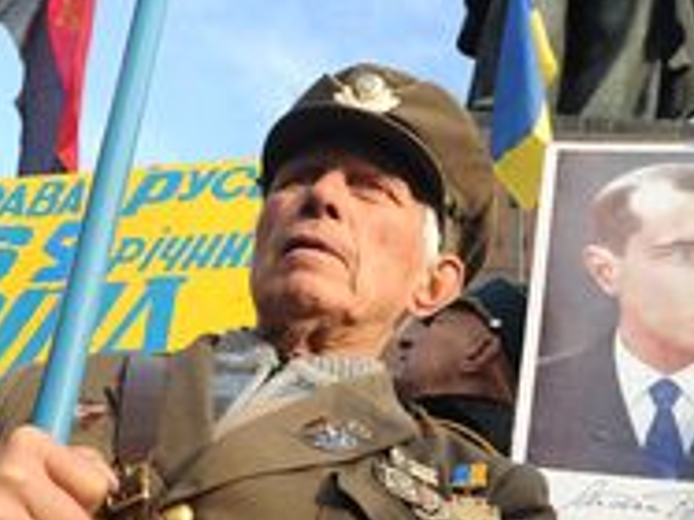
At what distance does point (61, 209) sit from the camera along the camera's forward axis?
920 cm

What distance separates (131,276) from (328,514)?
6837 millimetres

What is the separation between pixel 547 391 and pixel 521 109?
148 cm

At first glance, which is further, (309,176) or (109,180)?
(309,176)

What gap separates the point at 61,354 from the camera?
2013 mm

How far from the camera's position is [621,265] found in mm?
3967

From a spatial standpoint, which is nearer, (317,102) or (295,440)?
(295,440)

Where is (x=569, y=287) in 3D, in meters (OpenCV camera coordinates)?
(0.63, 0.08, 3.95)

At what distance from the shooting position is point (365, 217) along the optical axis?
2.59 meters

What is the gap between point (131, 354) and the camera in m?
2.39

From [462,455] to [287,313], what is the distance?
417 mm

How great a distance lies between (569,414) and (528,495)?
60.7 inches

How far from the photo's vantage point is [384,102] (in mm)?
2671

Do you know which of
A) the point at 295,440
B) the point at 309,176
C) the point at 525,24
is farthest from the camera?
the point at 525,24

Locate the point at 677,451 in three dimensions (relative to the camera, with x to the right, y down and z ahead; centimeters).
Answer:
(84, 50, 356)

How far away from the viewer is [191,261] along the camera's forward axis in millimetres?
8659

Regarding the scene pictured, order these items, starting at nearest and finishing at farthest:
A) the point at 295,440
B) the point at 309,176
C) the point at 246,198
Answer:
the point at 295,440 < the point at 309,176 < the point at 246,198

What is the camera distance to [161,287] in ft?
28.1

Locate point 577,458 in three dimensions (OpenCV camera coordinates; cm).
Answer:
(60, 53, 361)

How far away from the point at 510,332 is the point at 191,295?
427cm

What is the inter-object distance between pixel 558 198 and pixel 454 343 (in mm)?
678

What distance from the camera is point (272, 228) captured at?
102 inches
